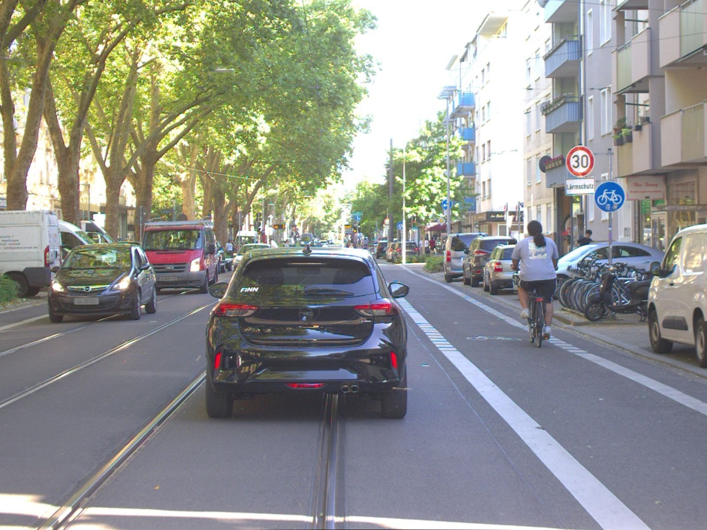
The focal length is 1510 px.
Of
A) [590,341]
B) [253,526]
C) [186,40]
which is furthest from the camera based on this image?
[186,40]

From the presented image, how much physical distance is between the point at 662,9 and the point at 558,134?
26.6m

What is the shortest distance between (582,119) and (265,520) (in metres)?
61.9

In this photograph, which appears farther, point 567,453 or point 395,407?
point 395,407

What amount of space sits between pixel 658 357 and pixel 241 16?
4005 centimetres

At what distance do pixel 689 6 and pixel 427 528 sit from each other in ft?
114

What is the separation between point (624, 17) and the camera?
58.9 m

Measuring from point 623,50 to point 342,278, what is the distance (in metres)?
47.8

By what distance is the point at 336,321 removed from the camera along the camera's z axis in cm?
1198

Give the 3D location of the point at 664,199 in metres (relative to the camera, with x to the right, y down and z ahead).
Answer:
(10.59, -2.20, 51.43)

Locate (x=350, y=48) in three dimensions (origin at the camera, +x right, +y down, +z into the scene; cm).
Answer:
(-15, -1087, 7659)

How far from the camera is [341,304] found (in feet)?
39.4

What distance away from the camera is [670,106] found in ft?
147

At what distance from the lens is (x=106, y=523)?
8153 mm

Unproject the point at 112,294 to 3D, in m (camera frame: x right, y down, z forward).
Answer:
(-4.51, 0.55, 28.34)

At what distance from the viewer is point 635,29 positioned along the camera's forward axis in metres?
50.1

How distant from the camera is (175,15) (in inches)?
2454

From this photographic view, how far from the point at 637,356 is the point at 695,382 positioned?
3740mm

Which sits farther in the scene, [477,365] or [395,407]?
[477,365]

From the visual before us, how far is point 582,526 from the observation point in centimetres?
816

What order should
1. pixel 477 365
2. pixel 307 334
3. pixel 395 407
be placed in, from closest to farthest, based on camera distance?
1. pixel 307 334
2. pixel 395 407
3. pixel 477 365

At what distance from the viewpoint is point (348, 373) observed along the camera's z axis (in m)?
11.9

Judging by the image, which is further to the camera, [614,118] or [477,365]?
[614,118]
